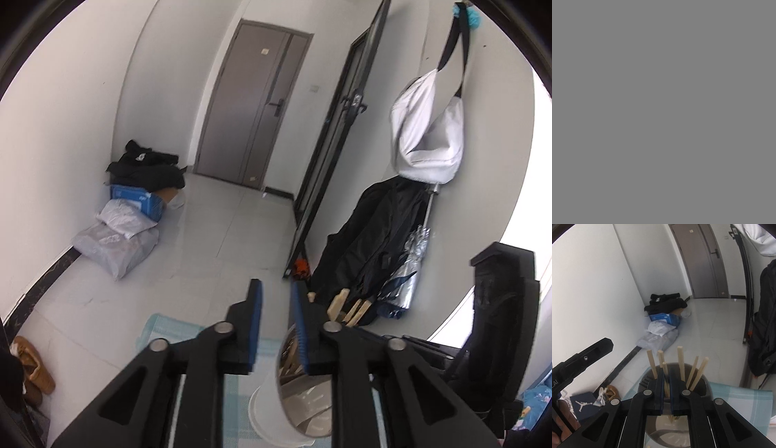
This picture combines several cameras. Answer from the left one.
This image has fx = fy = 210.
The grey door at (256,104) lies at roughly 2023 millimetres from the camera.
The distance between the lens and the holder at (296,389) is 172 millimetres.
The estimated distance from pixel (380,291) to the holder at (296,389) is 371 millimetres.
Relative to the camera, pixel (383,161) sits at a depth of 717 millimetres.
The straight-line distance between pixel (253,153) and the grey door at (256,104) is 592 millimetres.
Relative to the camera, pixel (161,216) sits at a depth of 1366 millimetres.
